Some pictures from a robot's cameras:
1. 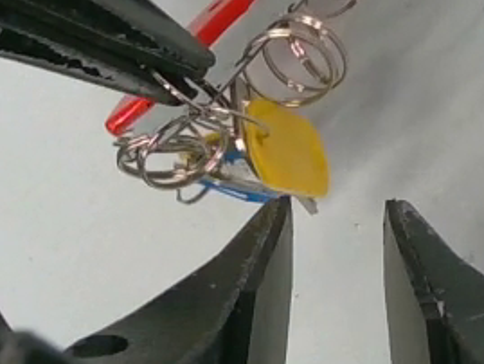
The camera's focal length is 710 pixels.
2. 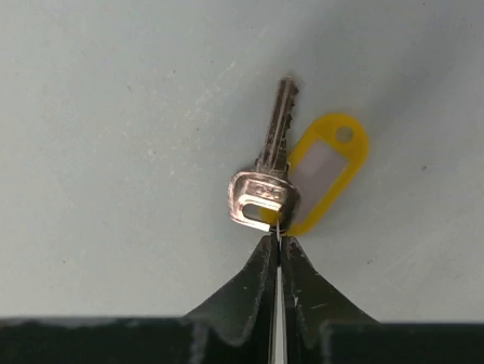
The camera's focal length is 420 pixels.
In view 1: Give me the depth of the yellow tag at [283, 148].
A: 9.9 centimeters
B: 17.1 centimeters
B
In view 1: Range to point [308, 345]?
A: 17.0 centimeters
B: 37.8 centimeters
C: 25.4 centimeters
C
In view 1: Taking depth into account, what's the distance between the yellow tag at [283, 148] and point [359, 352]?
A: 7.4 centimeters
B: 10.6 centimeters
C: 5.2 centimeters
B
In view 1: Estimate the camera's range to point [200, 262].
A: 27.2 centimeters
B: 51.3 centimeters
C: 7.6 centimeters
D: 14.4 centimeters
A
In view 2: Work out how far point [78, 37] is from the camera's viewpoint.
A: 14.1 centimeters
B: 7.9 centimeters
A
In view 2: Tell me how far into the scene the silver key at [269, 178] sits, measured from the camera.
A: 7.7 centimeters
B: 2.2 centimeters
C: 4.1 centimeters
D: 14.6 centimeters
D
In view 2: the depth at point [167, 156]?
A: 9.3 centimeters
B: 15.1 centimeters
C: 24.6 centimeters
B
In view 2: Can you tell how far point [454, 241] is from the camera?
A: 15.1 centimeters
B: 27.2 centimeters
A
